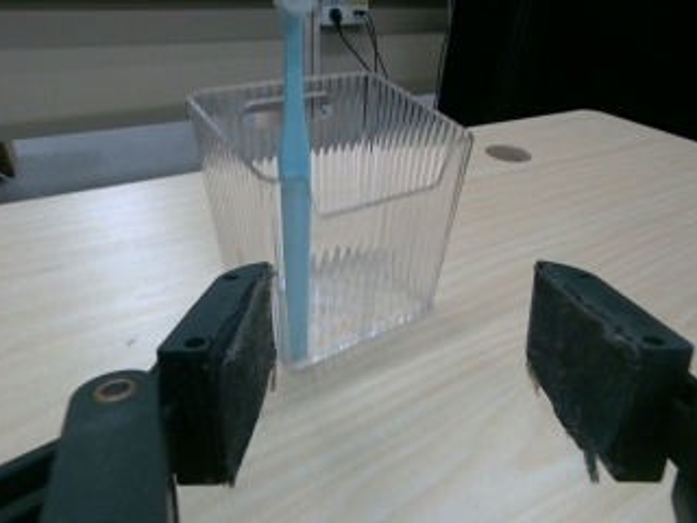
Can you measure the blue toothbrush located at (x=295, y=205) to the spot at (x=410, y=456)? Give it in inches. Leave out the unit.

4.5

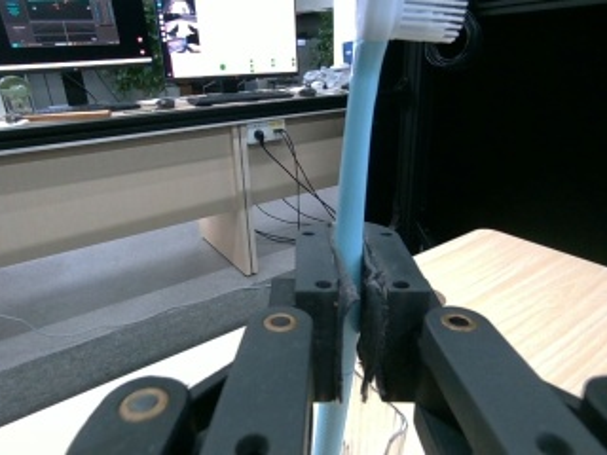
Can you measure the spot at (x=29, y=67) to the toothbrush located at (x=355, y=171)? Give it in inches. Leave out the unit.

76.7

